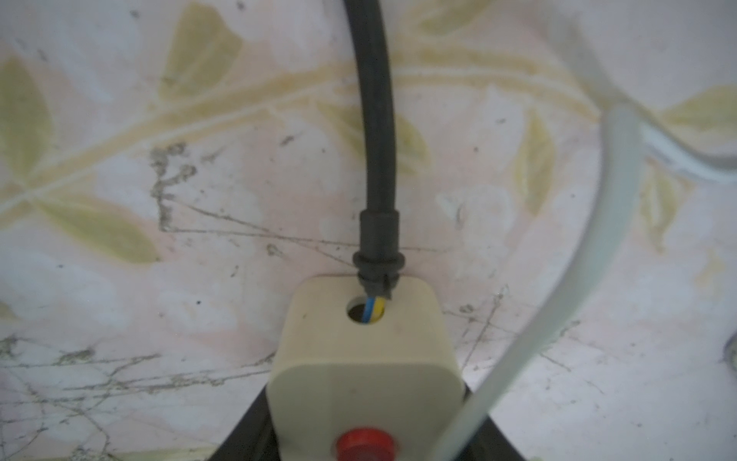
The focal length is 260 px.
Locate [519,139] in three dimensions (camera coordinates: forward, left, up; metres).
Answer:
(0.063, -0.038, 0.020)

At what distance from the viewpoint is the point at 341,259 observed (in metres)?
0.07

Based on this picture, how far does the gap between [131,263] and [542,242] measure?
0.389 feet

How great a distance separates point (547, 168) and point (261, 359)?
104 mm

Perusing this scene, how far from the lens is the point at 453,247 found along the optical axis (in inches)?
2.93

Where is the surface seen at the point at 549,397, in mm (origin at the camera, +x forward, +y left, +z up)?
(103, -73, -64)

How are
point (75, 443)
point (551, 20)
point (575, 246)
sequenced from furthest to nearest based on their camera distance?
point (75, 443) > point (575, 246) > point (551, 20)

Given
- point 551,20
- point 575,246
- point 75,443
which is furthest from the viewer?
point 75,443

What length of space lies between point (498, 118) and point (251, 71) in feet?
0.19

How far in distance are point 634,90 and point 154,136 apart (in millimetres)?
113

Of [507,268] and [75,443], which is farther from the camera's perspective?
[75,443]

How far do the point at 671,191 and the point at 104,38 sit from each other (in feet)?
0.46

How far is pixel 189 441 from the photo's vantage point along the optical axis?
0.357 feet

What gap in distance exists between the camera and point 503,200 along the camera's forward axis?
0.227 ft

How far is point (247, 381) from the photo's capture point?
95 millimetres

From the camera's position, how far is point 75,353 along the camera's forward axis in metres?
0.09

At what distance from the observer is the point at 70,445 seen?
0.353ft

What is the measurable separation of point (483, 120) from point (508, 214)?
0.03 meters

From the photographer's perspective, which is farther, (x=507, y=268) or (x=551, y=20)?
(x=507, y=268)

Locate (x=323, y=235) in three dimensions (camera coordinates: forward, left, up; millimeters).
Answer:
(72, 12, -3)

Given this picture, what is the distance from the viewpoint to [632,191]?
69mm

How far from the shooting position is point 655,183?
0.225ft
